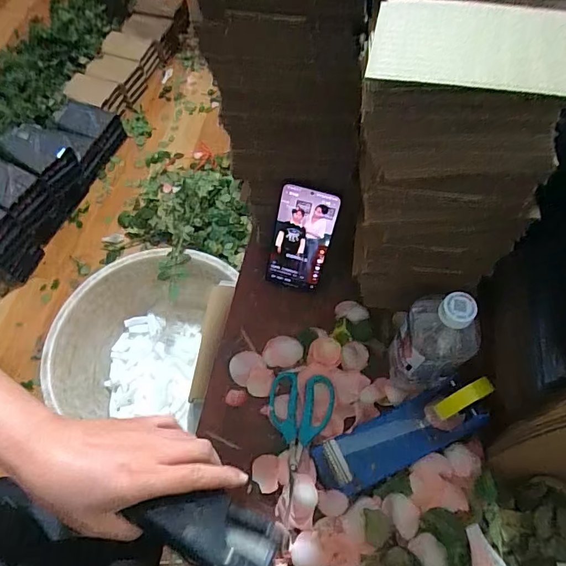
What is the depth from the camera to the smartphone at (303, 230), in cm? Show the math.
Edge pixels: (313, 188), (287, 287)
Real size across the line of sight ≈ 13.2 cm
Size in the image = sqrt((313 - 287)^2 + (287 - 188)^2) = 102 px
Focal length ≈ 440 px
Depth = focal length * real size / size in the image = 440 * 13.2 / 102 = 56.9 cm
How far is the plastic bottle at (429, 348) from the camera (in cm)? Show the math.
Edge pixels: (433, 295), (433, 386)
Real size across the line of sight ≈ 9.8 cm
Size in the image = 386 - 295 = 91 px
Depth = focal length * real size / size in the image = 440 * 9.8 / 91 = 47.4 cm
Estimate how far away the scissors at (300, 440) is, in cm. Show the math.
Edge pixels: (331, 380), (282, 528)
Real size across the line of sight ≈ 18.5 cm
Size in the image = sqrt((331 - 282)^2 + (528 - 380)^2) = 156 px
Depth = focal length * real size / size in the image = 440 * 18.5 / 156 = 52.2 cm
